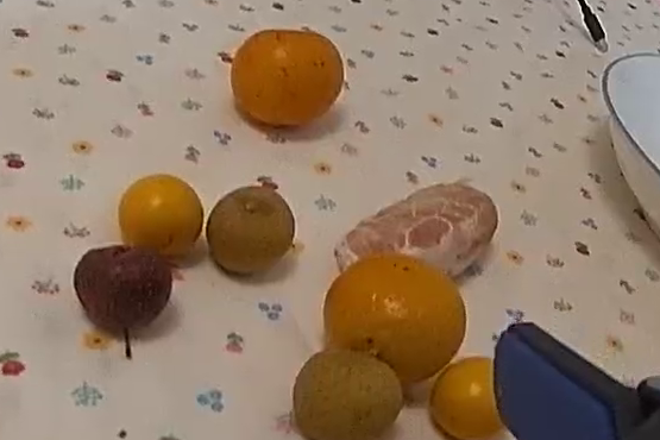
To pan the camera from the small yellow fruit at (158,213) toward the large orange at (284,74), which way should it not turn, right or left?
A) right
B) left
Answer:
B
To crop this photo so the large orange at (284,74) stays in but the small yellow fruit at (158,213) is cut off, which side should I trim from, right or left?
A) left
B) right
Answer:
A
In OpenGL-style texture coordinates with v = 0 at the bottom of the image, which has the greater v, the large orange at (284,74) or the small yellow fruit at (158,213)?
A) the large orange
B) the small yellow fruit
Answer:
A
